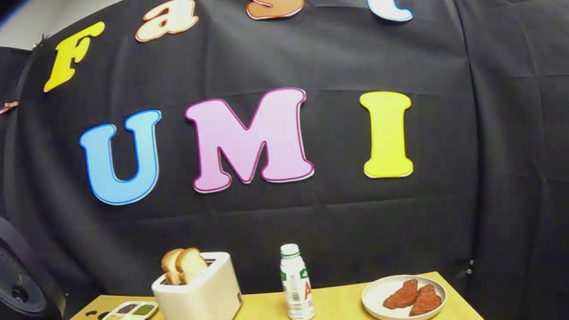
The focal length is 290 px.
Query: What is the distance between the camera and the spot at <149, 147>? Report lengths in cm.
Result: 84.0
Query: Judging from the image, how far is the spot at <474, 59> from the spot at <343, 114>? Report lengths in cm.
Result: 65.9
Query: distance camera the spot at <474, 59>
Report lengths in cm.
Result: 89.4
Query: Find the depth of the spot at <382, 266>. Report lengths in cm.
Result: 84.3
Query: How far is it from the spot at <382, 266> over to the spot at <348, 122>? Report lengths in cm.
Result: 56.4
